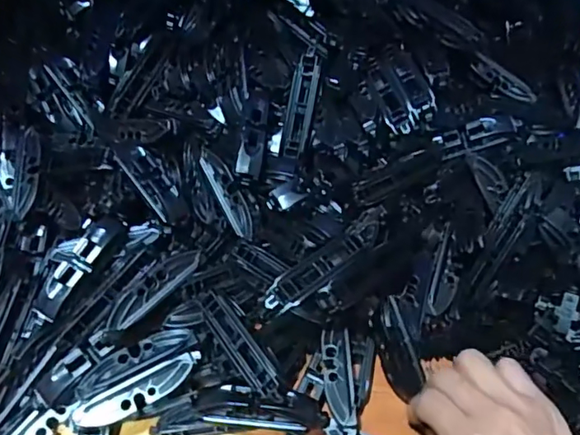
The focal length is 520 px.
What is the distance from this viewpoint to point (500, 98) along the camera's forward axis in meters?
0.456

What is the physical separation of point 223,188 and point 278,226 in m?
0.046

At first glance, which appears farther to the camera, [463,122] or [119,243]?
[463,122]

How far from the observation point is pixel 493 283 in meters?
0.359

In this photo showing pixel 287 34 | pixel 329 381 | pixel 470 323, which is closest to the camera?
pixel 329 381

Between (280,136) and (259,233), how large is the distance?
0.249 feet

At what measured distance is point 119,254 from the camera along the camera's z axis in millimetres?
347

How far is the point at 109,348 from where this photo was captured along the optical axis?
331 mm

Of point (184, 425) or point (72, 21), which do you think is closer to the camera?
point (184, 425)

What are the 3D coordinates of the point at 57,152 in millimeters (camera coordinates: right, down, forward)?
(-177, -50, 398)

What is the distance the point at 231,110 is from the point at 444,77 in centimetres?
16.4

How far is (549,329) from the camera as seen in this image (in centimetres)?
35.0

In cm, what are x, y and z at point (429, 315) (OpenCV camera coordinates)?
(9.9, 7.0, 37.0)

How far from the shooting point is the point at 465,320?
1.188 feet

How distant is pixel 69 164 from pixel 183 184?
0.099 m

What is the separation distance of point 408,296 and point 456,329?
0.128 feet

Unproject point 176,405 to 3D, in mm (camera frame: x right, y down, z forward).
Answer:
(-71, 118, 329)

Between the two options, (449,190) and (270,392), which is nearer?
(270,392)

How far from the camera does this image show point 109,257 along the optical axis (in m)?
0.342

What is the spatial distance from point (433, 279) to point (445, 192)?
0.250ft

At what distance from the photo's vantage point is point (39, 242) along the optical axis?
1.246ft

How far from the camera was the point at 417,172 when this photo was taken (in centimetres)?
40.8

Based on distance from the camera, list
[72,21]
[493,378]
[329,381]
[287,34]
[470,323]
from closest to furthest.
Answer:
1. [493,378]
2. [329,381]
3. [470,323]
4. [287,34]
5. [72,21]
